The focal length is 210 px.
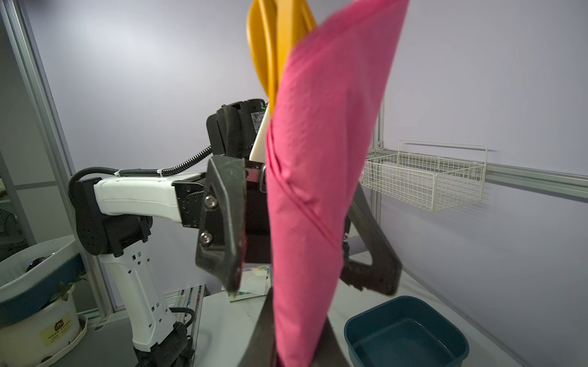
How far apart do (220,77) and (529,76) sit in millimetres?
740

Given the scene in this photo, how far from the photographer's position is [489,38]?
457 millimetres

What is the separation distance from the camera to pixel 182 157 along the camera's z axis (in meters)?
0.666

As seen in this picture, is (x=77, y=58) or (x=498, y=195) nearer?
(x=498, y=195)

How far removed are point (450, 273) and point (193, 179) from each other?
744 mm

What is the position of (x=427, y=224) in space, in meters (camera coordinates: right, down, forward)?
(0.449, 0.142, 0.673)

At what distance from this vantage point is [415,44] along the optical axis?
0.635m

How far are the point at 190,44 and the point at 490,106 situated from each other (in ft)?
2.607

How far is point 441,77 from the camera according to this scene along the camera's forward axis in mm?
571

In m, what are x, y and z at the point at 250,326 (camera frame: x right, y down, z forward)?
(-0.116, 0.401, 0.594)

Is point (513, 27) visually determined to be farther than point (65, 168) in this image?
No

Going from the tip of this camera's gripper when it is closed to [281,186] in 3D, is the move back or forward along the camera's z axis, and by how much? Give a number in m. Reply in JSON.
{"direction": "back", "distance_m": 0.041}

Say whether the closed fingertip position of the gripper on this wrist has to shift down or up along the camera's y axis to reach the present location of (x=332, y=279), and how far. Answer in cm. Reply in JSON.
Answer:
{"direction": "up", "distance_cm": 2.4}

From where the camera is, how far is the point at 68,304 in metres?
0.566

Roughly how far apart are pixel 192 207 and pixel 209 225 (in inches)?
5.36

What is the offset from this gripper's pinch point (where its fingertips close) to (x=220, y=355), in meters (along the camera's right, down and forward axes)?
(-0.175, 0.370, 0.426)

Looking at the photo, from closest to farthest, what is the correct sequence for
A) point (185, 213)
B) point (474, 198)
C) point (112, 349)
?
point (185, 213)
point (474, 198)
point (112, 349)

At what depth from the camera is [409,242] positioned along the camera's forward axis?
2.477 feet

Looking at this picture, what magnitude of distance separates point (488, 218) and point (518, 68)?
0.314 metres

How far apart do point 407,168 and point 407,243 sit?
0.883 ft

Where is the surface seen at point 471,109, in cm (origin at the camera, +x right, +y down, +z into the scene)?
(44.5, -15.7, 50.7)

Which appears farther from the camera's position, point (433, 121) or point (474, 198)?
point (433, 121)

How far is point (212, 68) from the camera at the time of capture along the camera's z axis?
2.095 feet

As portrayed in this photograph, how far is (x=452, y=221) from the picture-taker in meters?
0.593

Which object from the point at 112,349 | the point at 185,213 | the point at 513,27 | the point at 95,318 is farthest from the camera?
the point at 95,318

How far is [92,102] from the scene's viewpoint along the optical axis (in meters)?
0.576

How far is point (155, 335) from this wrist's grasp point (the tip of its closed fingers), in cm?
45.9
